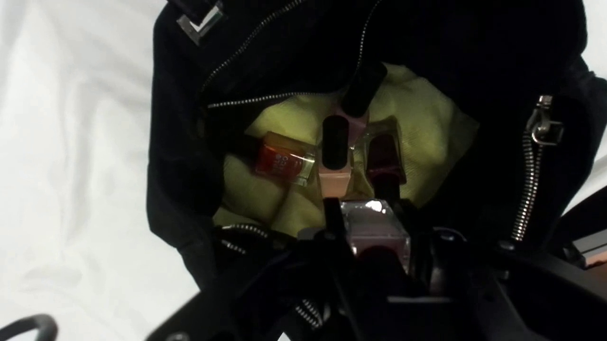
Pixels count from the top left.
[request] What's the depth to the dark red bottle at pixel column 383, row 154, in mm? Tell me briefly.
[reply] Roughly 250 mm.
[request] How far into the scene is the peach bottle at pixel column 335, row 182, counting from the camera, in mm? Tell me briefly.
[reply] It's about 239 mm away.
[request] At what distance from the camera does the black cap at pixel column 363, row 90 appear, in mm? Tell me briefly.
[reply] Somewhere near 233 mm.
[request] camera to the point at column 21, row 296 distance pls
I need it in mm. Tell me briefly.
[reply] Depth: 396 mm.
